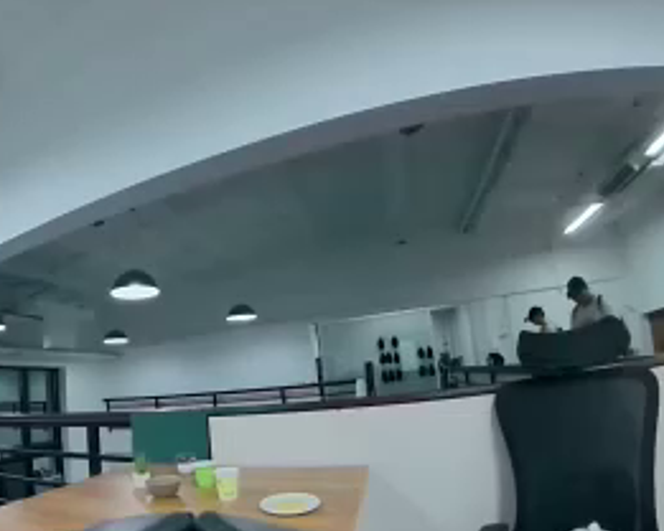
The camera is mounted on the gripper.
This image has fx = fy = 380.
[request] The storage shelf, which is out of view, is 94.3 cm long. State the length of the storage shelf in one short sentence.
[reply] The storage shelf is 94.3 cm long.
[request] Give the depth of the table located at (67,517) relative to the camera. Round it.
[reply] That's 2 feet.
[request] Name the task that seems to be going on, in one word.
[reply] Tidying
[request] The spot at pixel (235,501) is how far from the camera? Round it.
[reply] Roughly 3 feet.
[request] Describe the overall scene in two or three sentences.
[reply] A wooden table holding a bowl, cups and a white plate stands beside a low white partition, with a black high-backed chair to the right. Behind the partition is a large indoor space with dark railings, dome-shaped hanging lamps and tube lights. Two people in dark headwear or with dark hair are visible in the background on the right.
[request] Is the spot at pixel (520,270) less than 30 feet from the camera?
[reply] yes
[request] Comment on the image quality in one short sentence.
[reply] The image is soft and low in resolution, with dim, cool-toned lighting.
